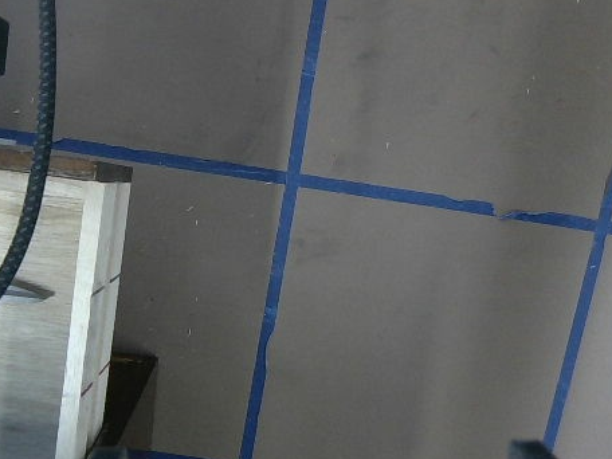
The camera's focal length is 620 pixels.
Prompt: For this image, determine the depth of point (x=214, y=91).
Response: 44.8 cm

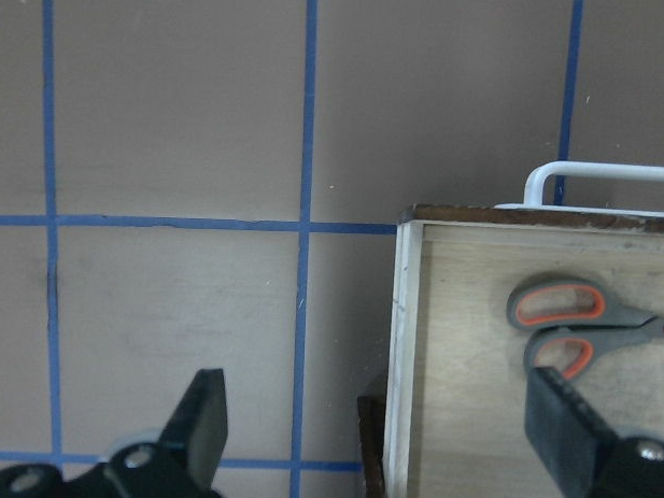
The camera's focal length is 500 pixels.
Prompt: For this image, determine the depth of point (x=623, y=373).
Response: 36.6 cm

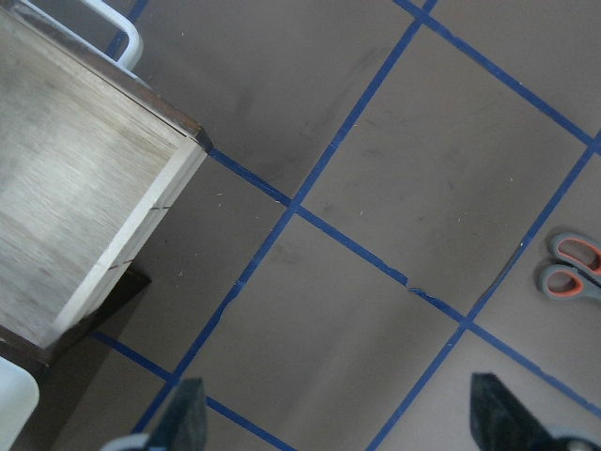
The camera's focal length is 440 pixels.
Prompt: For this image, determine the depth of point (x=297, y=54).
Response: 45.2 cm

